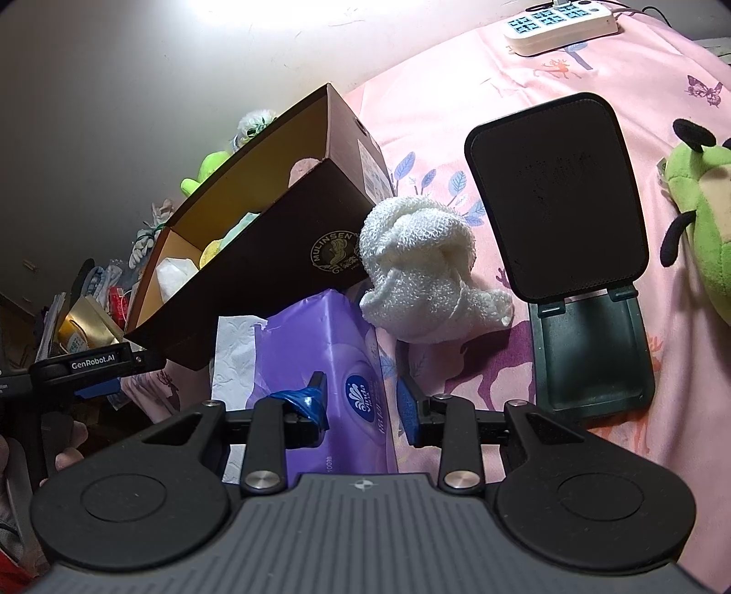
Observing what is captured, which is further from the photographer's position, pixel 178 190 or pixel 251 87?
pixel 178 190

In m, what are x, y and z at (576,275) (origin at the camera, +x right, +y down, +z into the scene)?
(0.095, -0.010, 0.133)

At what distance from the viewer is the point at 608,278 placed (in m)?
0.13

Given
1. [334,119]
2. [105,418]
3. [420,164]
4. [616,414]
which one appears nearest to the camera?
[616,414]

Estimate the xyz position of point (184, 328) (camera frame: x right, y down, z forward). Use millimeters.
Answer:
(-182, 32, 311)

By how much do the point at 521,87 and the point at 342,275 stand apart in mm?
297

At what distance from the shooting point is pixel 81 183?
2.425ft

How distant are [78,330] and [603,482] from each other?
1046 millimetres

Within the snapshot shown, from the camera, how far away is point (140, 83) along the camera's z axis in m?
0.53

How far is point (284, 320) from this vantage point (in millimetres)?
227

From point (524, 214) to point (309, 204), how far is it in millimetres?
147

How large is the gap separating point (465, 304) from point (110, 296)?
1.00 m

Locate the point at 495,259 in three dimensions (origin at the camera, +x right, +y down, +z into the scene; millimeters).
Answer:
(95, -27, 235)

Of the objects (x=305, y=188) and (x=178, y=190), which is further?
(x=178, y=190)

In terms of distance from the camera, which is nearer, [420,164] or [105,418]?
[420,164]

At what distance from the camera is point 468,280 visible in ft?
0.65

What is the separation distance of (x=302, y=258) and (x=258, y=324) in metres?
0.07

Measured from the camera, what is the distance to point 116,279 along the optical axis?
0.84 m

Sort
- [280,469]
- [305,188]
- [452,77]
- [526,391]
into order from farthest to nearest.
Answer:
[452,77] → [305,188] → [526,391] → [280,469]

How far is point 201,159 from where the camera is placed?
28.64 inches

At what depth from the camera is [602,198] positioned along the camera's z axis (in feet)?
0.37

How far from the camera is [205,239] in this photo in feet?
1.60

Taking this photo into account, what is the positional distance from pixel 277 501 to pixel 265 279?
0.24 meters
